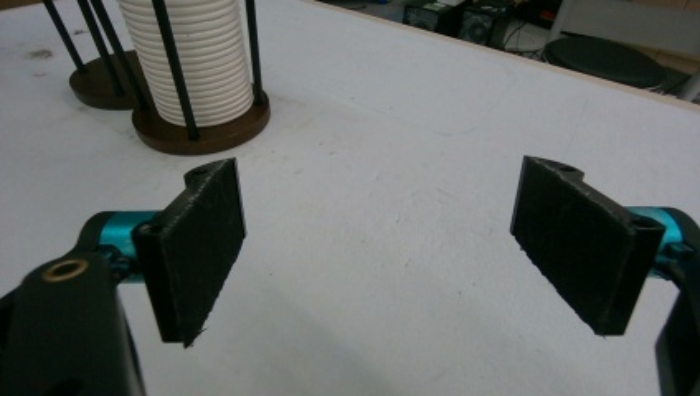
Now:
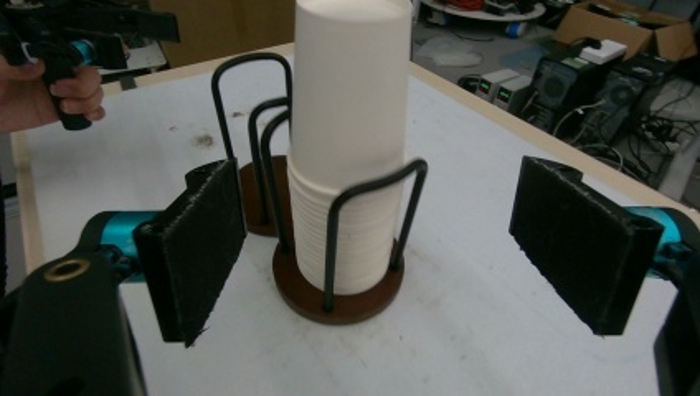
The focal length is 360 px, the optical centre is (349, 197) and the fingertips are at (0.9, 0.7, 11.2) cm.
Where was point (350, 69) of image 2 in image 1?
out of view
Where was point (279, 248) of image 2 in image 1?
[138, 109]
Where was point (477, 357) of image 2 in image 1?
[345, 150]
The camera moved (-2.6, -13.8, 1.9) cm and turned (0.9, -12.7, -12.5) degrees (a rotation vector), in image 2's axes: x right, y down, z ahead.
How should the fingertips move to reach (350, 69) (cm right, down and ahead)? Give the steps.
In image 1: out of view, so can't triangulate
Depth ~ 16.0 cm
Right of the camera = (x - centre x) * depth / focal length = (350 - 349) * 16.0 / 360 = 0.0 cm
Down from the camera = (y - centre y) * depth / focal length = (69 - 197) * 16.0 / 360 = -5.7 cm
Offset = (right, down, depth) - fingertips = (0.0, -5.7, 16.0) - (0.9, 0.7, 11.2) = (-0.9, -6.4, 4.8) cm
Would the fingertips close on that exact spot? no
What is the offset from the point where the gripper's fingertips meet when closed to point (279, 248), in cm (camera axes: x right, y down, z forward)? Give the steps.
In image 1: (138, 109)
Lens distortion: small
Without the rotation = (138, 109) rotated by (-0.9, 12.7, 12.5) degrees = (255, 91)
Disparity in y = 91 - 248 = -157 px
Pixels from centre = 91 - 197 = -106 px
Depth = (focal length * move down - pixels from centre * move ahead) / disparity = (360 * (-13.8) - (-106) * 1.9) / (-157) = (-4968 - (-201.4)) / (-157) = -4766.6 / (-157) = 30.4 cm
Right of the camera = (x - centre x) * depth / focal length = (279 - 349) * 30.4 / 360 = -5.9 cm
Down from the camera = (y - centre y) * depth / focal length = (248 - 197) * 30.4 / 360 = 4.3 cm
Offset = (right, down, depth) - fingertips = (-5.9, 4.3, 30.4) - (0.9, 0.7, 11.2) = (-6.8, 3.6, 19.2) cm
Would the fingertips close on that exact spot? no
